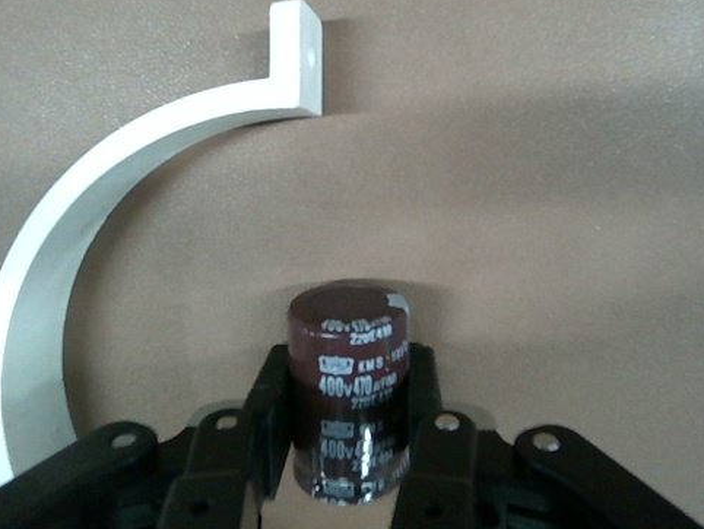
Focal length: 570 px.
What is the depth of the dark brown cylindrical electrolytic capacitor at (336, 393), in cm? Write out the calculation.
Physical size ~ 2.7 cm
Edge pixels: (294, 393), (405, 393)
Size in pixels = 405 - 294 = 111 px
Distance = focal length * physical size / size in pixels = 570 * 2.7 / 111 = 13.9 cm
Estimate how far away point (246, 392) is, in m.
0.165
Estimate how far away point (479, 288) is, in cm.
15.7
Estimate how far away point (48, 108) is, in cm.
15.9
